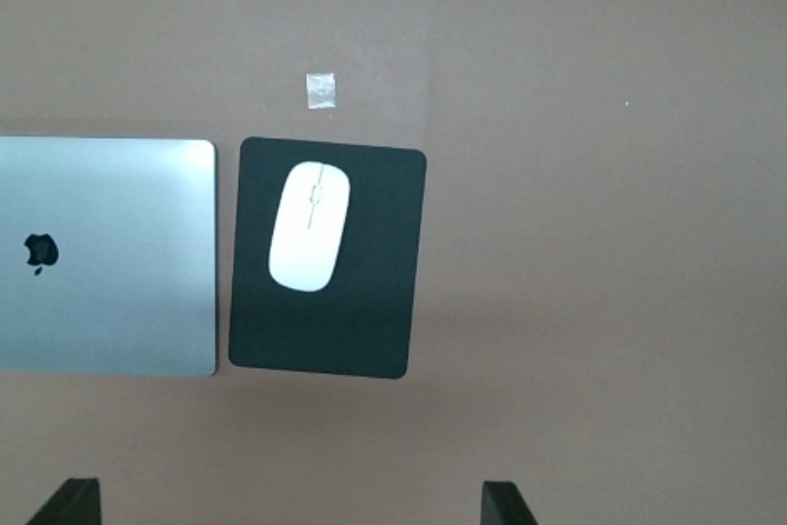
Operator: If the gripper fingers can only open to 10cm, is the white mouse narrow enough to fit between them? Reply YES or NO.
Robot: YES
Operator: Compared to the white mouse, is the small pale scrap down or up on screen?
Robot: up
